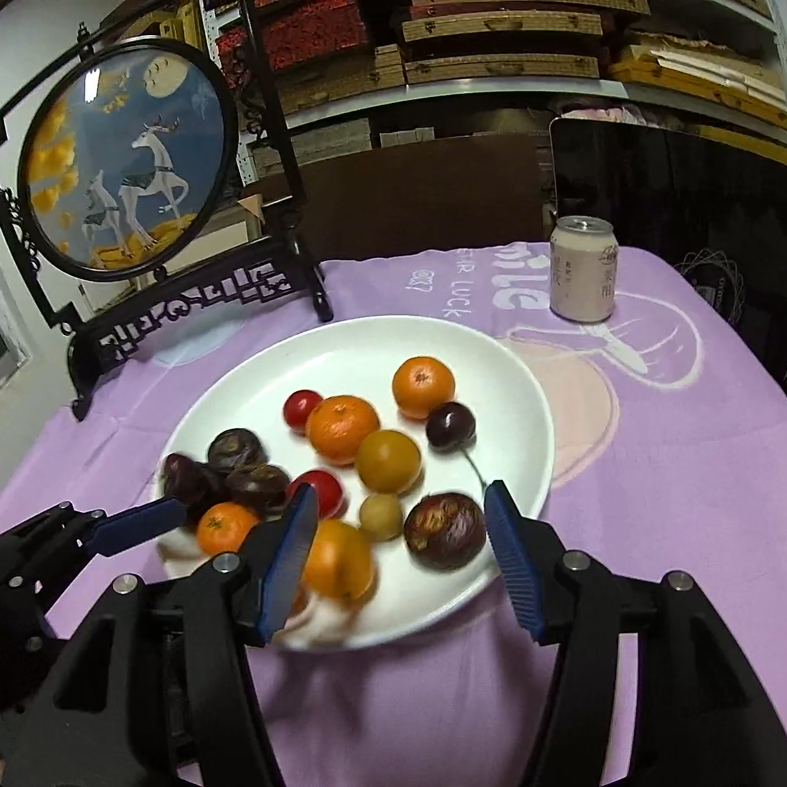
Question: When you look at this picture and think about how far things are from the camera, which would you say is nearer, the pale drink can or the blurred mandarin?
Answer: Looks like the blurred mandarin.

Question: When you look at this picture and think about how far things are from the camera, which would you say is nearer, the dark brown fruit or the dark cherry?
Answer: Looks like the dark brown fruit.

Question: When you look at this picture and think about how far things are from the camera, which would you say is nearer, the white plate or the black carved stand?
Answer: Looks like the white plate.

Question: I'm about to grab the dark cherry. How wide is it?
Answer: Somewhere near 1.2 in.

